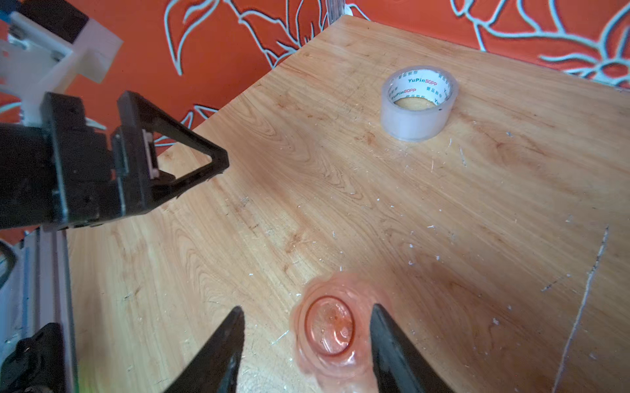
Can you estimate how far pixel (147,104) is from pixel (417,333) (inches)? No need to be exact. Leave out the unit.
11
Which is the more distant of pixel (244,57) and pixel (548,90)?
pixel (244,57)
Work out how far pixel (417,333) is from the camera's viewpoint. [inches] No need to be exact. Leave out the unit.
8
What depth does the camera see pixel (147,104) at (inches)? No need to be exact. Leave out the unit.
6
the depth at pixel (568,97) (inches)? No need to be exact. Leave out the unit.
11
